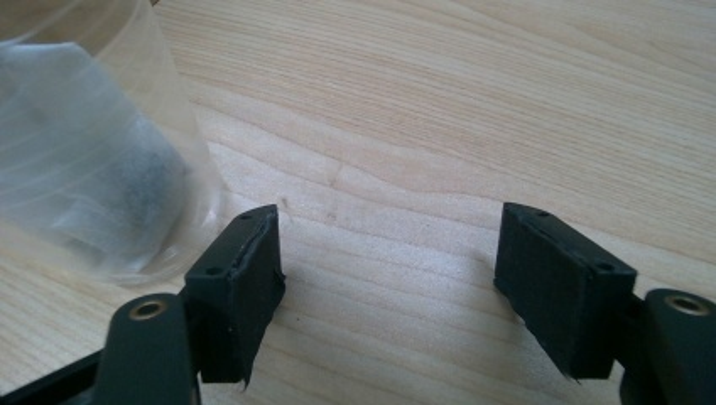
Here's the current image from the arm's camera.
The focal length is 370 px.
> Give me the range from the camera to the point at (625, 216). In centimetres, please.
11.6 cm
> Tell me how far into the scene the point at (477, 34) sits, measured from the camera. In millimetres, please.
164 mm
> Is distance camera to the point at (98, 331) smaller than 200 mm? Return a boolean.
True
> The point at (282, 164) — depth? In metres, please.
0.127 m
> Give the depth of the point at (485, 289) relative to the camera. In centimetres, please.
10.4 cm
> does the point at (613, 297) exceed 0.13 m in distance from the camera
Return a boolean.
False
